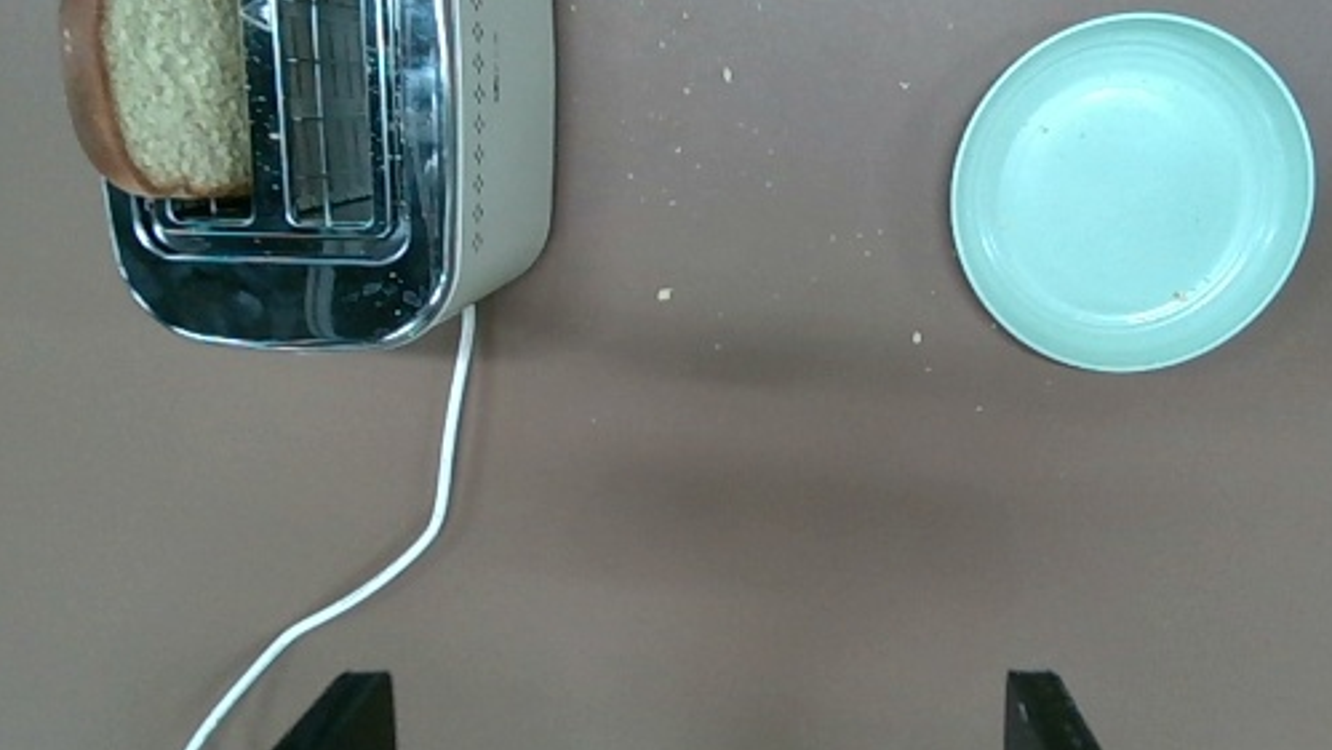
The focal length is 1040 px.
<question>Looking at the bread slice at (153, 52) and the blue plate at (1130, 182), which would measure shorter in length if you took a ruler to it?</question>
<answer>The bread slice</answer>
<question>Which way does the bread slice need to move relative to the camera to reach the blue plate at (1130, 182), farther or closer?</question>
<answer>Farther</answer>
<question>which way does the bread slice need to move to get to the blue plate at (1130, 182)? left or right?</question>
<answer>Right</answer>
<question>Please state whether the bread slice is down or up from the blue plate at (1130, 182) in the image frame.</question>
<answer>Up</answer>
